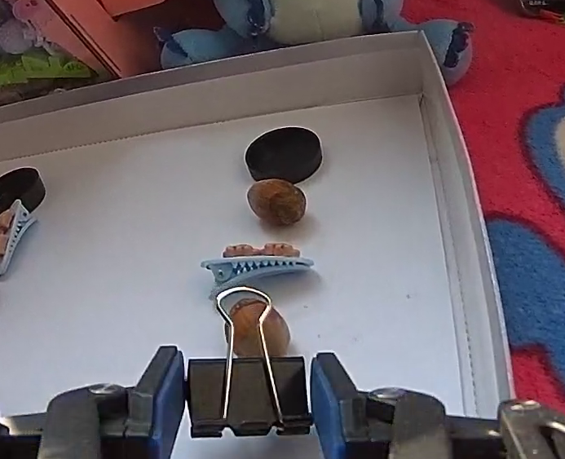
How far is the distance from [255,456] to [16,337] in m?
0.11

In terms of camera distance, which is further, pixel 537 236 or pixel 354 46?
pixel 354 46

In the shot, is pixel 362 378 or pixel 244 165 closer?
pixel 362 378

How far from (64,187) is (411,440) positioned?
252 mm

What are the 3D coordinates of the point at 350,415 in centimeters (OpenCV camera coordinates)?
(1.2, 3.1, 9.8)

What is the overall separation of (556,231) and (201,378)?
5.53 inches

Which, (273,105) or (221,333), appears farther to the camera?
(273,105)

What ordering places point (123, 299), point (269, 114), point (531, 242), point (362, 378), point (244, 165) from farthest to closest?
point (269, 114) → point (244, 165) → point (123, 299) → point (531, 242) → point (362, 378)

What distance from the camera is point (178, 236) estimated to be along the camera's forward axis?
0.811 feet

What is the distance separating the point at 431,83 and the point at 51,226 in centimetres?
18.4

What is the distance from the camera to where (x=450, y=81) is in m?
0.28

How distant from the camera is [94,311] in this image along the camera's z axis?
0.23m

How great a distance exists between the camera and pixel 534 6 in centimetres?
33.3

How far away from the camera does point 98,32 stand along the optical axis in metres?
0.30

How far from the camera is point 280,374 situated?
0.471ft

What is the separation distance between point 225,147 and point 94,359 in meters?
0.12

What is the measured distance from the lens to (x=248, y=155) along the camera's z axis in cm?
26.8

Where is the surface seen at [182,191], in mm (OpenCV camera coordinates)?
(-45, -17, 269)

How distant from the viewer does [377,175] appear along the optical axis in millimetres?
248

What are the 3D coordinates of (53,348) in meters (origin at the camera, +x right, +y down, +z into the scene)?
(-0.086, 0.046, 0.216)

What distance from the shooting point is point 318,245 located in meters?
0.23

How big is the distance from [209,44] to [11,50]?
0.12m

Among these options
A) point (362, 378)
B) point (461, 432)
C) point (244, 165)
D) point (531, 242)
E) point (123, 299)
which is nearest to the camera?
point (461, 432)
